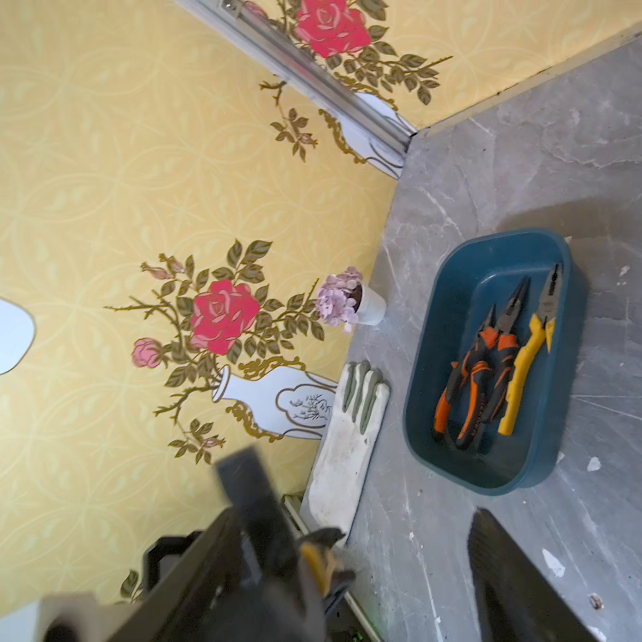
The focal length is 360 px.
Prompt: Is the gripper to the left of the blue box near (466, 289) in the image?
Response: Yes

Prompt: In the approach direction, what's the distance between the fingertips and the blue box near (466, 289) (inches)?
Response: Around 14.5 in forward.

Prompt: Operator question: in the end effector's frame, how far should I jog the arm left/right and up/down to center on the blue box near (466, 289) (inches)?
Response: Shift 5.9 in right and 3.3 in down.

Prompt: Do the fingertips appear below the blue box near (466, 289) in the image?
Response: Yes.

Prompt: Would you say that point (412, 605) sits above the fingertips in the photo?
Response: No.

